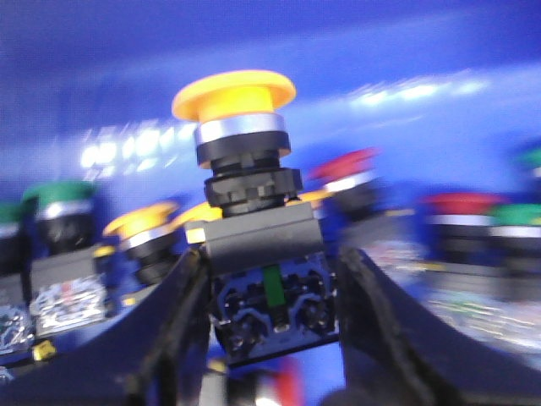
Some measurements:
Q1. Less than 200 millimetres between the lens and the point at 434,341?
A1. yep

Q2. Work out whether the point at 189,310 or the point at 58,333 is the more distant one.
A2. the point at 58,333

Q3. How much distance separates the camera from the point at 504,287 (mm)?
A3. approximately 217 millimetres

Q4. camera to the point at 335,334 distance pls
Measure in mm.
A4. approximately 114 millimetres

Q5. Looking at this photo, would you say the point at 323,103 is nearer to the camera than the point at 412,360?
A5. nope

